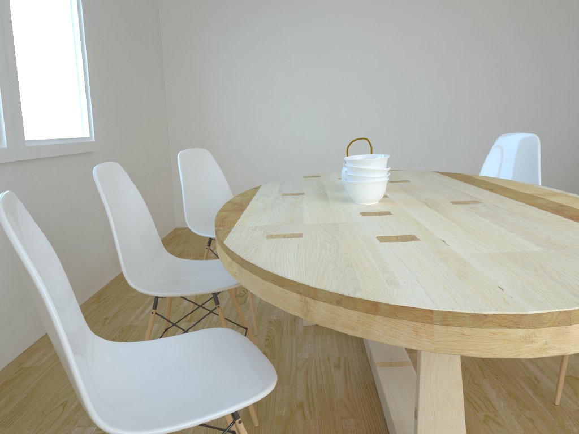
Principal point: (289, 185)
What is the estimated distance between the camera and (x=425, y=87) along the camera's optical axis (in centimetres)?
500

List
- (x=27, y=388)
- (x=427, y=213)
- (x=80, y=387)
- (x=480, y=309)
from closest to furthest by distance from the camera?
(x=480, y=309), (x=80, y=387), (x=427, y=213), (x=27, y=388)

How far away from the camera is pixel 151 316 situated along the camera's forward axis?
5.66ft

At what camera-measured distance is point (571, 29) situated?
4.90m

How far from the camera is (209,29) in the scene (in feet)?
16.4

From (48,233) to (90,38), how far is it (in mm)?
1384

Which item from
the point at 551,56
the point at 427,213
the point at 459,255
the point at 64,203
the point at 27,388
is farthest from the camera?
the point at 551,56

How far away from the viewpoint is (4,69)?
224cm

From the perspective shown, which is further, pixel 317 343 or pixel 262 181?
pixel 262 181

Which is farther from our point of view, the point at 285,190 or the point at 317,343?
the point at 317,343

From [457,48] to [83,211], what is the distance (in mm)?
3796

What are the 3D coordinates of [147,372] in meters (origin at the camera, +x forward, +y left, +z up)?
(1.15, 0.33, -0.43)

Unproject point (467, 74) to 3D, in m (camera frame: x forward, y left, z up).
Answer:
(4.98, -1.77, 1.10)

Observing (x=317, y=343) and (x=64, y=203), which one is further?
(x=64, y=203)

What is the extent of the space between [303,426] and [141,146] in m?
3.08

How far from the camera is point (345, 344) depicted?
2267mm

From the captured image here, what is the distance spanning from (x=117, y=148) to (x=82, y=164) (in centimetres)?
61

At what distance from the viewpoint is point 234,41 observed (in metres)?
5.00

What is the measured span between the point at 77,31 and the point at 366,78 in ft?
9.32

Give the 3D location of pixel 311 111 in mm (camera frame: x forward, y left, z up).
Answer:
(5061, -220, 747)

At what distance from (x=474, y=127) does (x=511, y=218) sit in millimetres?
4000

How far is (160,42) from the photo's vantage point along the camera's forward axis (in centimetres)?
498

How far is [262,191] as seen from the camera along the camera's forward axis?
212 cm
